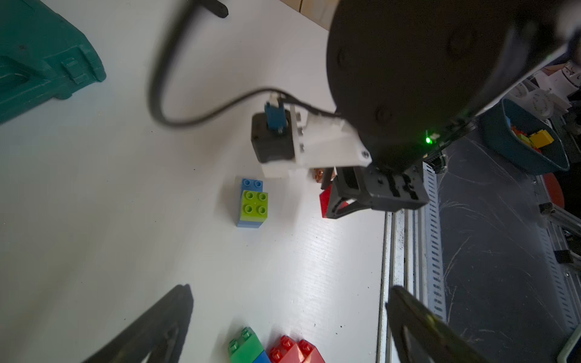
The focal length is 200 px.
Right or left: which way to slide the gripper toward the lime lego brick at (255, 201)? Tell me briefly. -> Easy: left.
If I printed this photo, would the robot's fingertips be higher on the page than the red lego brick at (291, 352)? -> Yes.
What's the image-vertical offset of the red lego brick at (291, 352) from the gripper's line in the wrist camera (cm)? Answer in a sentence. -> You need 17.5 cm down.
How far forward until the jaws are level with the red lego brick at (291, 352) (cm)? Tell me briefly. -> 5.9 cm more.
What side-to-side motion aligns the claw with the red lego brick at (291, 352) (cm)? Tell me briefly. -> Just about 0.2 cm to the right.
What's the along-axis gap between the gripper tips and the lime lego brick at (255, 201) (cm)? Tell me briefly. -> About 16.7 cm.
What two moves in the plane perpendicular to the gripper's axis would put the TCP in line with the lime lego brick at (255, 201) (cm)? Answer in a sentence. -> Go 4.6 cm to the left and 5.6 cm down.
